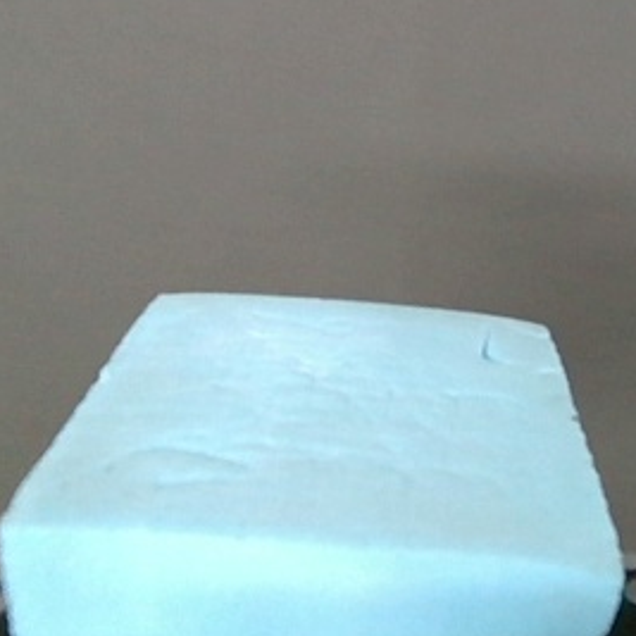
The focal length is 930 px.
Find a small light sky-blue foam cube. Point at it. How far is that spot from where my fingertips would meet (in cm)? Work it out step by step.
Where the fingertips would meet: at (344, 542), depth ≈ 16.4 cm
Small light sky-blue foam cube: at (296, 494), depth ≈ 10.4 cm
Ahead = object depth − fingertip depth = 10.4 − 16.4 = -6.0 cm
Right of the fingertips ≈ -0.2 cm
Down from the fingertips ≈ -2.8 cm
Distance = √(ahead² + right² + down²) = √((-6.0)² + (-0.2)² + (-2.8)²) = 6.6 cm
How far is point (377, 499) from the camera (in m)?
0.10
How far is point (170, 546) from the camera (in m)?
0.10
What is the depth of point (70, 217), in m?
0.51
